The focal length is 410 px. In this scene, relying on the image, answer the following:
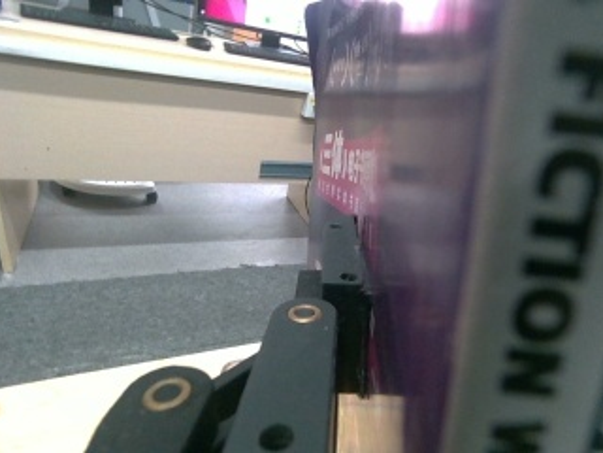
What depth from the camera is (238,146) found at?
4.534 ft

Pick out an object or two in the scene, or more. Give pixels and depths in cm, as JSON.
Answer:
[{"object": "desk", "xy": [123, 123], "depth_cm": 123.0}]

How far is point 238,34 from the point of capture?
158.0 cm

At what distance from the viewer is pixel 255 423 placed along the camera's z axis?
2.18 inches

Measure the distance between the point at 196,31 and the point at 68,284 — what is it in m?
0.990

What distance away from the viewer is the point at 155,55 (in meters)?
1.166

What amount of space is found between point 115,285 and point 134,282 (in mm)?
57

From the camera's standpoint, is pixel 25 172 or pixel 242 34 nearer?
pixel 25 172

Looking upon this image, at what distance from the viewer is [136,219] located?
5.648 ft

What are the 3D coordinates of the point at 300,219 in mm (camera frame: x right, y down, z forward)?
(-1, -31, 1956)

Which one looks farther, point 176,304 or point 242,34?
point 242,34

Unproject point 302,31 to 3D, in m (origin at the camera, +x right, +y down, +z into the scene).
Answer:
(0.006, -0.773, 1.621)

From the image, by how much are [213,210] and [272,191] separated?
1.248ft

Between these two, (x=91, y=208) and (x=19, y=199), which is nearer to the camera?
(x=19, y=199)

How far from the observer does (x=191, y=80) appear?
1230 mm

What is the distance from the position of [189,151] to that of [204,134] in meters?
0.074

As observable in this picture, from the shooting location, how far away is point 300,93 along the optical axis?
4.442ft

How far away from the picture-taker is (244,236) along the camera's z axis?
1.752 metres
